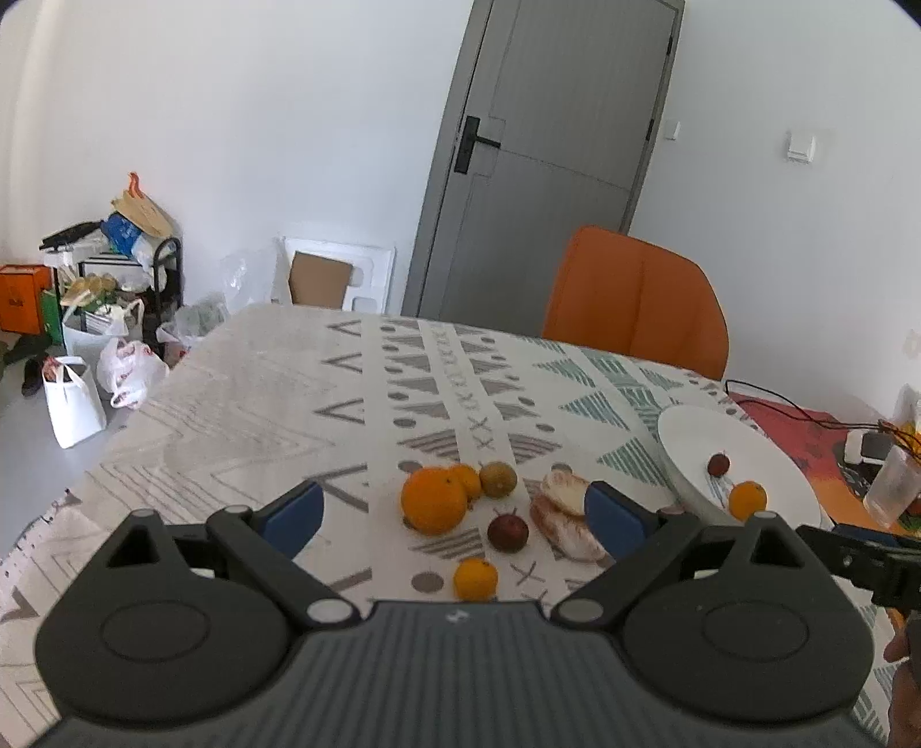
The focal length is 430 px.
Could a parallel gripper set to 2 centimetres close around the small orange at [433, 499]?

no

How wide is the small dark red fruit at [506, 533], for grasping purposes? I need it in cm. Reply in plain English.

Close to 2.5 centimetres.

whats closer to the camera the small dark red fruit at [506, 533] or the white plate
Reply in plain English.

The small dark red fruit is in front.

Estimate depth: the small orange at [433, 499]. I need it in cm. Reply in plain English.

That's 24.3 centimetres.

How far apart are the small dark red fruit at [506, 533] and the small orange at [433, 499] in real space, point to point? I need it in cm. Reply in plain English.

I'd say 5.1 centimetres.

